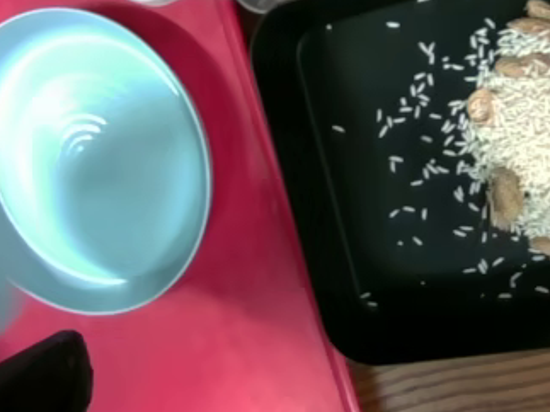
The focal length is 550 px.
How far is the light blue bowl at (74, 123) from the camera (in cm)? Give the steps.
Physical size ≈ 18.3 cm
Opposite edges: (12, 20), (156, 296)
Apparent size = sqrt((156 - 12)^2 + (296 - 20)^2) = 311 px
Distance from the camera = focal length * physical size / apparent size = 550 * 18.3 / 311 = 32.4 cm
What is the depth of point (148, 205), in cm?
33.6
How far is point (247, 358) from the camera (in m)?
0.344
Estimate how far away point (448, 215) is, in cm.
29.6
